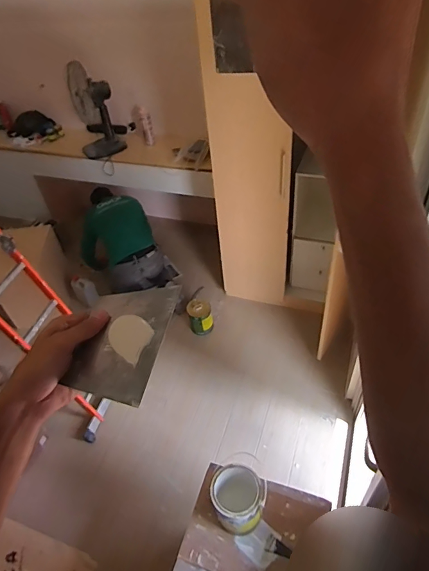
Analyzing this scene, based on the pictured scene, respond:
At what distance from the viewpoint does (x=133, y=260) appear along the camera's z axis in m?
2.527

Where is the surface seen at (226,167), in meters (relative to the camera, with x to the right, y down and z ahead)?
(0.067, -0.667, 2.279)

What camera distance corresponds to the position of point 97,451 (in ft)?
7.159

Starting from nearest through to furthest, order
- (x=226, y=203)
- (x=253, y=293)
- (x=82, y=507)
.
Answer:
(x=82, y=507) < (x=226, y=203) < (x=253, y=293)

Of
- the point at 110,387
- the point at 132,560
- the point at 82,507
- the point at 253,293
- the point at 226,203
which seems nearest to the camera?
the point at 110,387

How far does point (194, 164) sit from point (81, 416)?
5.611 feet

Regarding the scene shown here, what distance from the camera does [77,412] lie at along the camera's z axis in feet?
7.267

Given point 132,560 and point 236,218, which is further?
point 236,218

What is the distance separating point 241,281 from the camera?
2739mm

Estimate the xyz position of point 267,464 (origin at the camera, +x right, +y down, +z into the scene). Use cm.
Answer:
(26.5, 89.5, 202.5)

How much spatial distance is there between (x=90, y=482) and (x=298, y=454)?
1.079 m

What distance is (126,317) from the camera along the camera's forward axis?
0.430 meters

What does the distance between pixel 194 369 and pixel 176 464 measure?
2.108 ft

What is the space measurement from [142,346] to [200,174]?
2.466m

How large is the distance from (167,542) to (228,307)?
1.447 meters

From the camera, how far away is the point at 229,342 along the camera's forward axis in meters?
2.600

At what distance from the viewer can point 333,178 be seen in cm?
16.6

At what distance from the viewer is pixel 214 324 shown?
2729mm

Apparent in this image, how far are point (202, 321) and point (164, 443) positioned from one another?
0.752m

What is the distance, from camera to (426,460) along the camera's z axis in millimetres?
236

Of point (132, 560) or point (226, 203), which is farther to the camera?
point (226, 203)

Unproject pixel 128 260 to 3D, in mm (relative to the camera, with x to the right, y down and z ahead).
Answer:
(-538, -158, 2522)
